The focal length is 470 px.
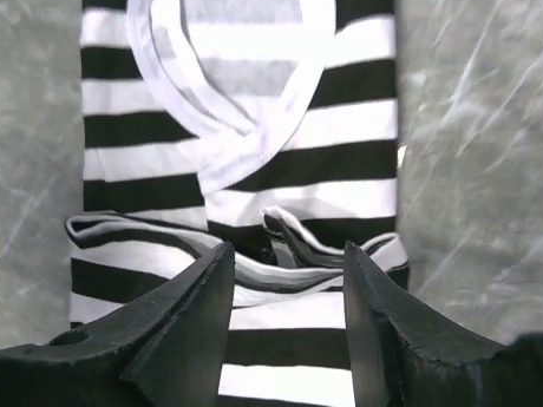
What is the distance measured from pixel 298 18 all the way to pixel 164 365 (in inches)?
8.23

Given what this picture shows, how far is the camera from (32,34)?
1.010 ft

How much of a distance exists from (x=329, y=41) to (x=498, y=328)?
6.49 inches

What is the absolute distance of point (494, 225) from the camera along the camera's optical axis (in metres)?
0.217

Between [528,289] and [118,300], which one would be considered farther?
[118,300]

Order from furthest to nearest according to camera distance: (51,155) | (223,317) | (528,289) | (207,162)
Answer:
(51,155)
(207,162)
(528,289)
(223,317)

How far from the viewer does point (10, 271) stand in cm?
32.5

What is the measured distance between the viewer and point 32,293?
0.319 metres

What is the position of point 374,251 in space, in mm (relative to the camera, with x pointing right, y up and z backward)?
(46, -21, -204)

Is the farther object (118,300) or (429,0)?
(118,300)

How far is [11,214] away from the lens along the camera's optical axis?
32.2 cm

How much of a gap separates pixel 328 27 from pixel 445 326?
189 millimetres

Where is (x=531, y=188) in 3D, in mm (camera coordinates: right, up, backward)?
(123, 7, -210)

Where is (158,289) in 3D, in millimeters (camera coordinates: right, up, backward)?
(-25, -19, -105)

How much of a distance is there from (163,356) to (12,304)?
0.295 m

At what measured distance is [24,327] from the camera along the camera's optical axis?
1.061 feet

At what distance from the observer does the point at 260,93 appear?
0.255m

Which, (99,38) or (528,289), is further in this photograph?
(99,38)

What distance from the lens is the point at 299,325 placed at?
0.240 metres

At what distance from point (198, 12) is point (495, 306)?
223 mm

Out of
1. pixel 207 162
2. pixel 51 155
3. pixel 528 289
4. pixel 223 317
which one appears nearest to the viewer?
pixel 223 317

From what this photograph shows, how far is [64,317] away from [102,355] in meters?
0.277

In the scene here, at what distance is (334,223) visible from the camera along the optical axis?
0.233 metres
